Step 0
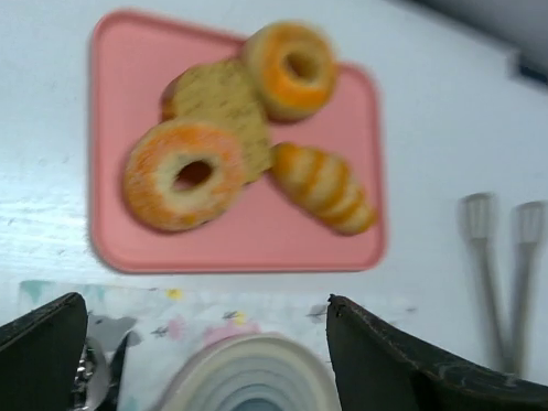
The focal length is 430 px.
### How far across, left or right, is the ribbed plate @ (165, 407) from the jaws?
Left 39 mm

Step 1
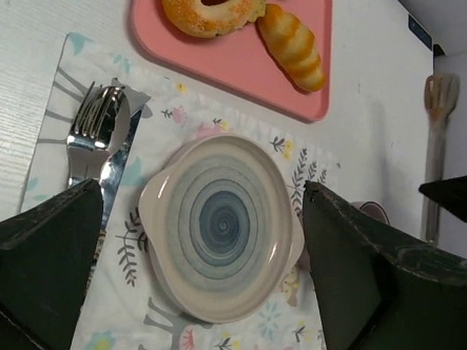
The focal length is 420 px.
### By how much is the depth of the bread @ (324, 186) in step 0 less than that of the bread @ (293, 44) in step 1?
98 mm

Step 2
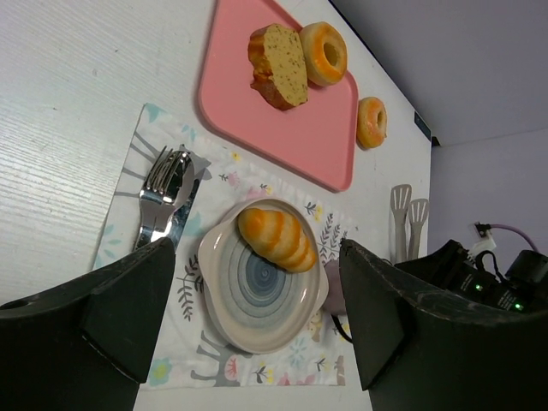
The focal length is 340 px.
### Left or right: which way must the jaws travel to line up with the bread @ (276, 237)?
Right

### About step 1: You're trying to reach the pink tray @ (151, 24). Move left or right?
Left

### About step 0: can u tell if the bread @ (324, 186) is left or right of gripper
Right

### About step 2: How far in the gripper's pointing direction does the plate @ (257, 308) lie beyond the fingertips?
About 81 mm

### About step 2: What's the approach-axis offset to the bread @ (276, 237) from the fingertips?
About 138 mm

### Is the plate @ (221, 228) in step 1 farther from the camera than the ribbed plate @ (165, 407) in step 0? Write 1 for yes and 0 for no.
1

